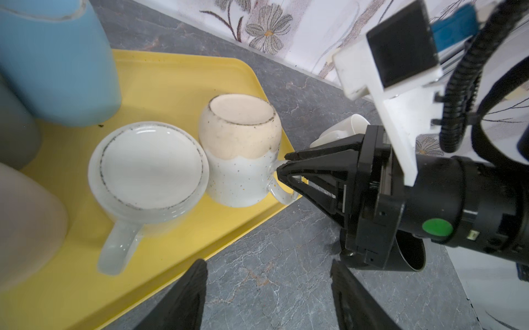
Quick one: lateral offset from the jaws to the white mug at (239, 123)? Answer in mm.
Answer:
25mm to the left
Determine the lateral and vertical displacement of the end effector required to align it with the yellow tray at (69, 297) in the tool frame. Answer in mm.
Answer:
163mm to the left; 71mm down
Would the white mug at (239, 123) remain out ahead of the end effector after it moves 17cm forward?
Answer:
no
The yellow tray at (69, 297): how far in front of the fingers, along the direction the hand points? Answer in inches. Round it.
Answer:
roughly 1in
